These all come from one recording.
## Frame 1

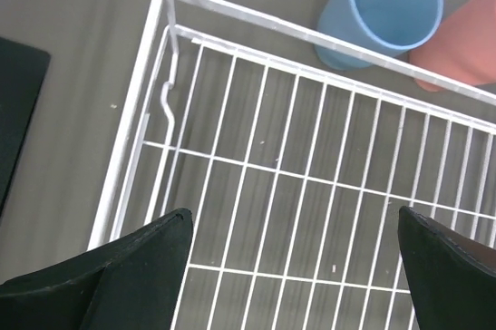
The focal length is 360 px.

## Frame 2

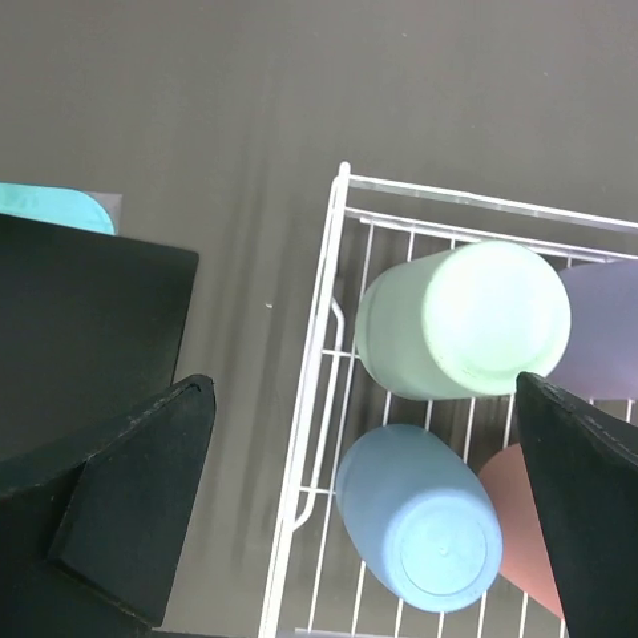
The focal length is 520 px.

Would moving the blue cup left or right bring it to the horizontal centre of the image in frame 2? Left
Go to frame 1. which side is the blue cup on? Right
